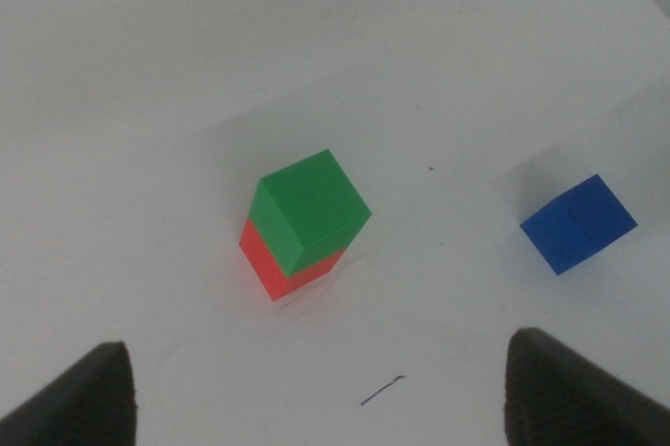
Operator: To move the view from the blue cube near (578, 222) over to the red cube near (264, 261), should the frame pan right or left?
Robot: left
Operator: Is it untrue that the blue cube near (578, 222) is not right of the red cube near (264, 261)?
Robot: yes
